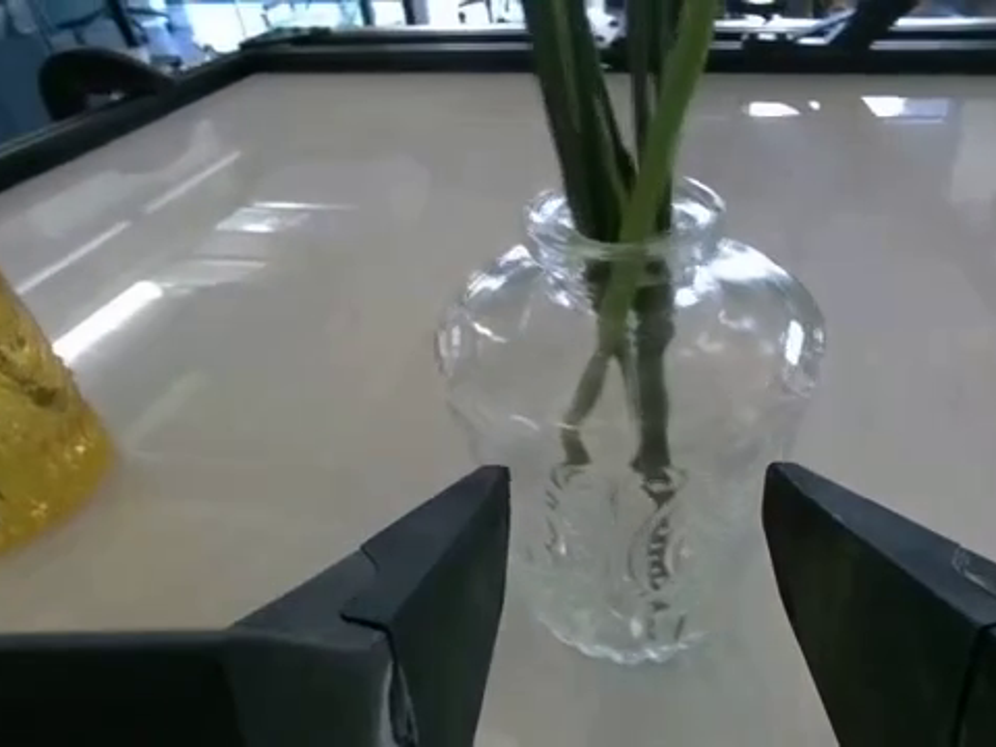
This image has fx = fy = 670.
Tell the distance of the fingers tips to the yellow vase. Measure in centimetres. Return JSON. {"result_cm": 17.9}
